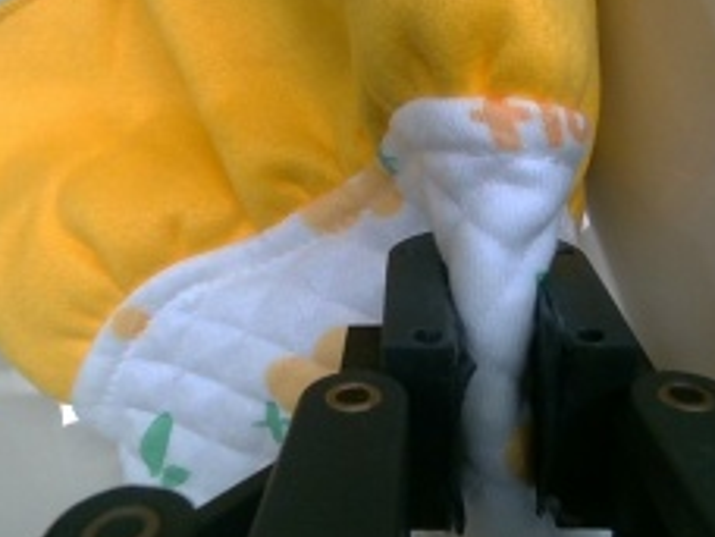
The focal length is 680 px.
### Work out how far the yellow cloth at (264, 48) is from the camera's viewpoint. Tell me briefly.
12.3 centimeters or so.

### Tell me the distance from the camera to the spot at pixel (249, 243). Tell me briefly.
Maybe 11.2 centimeters.

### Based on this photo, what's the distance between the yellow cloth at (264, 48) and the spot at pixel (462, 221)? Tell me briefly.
About 5.7 centimeters apart.

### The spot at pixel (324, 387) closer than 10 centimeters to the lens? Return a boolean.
True

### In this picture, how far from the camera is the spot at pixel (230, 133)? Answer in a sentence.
I'd estimate 12.3 centimeters.

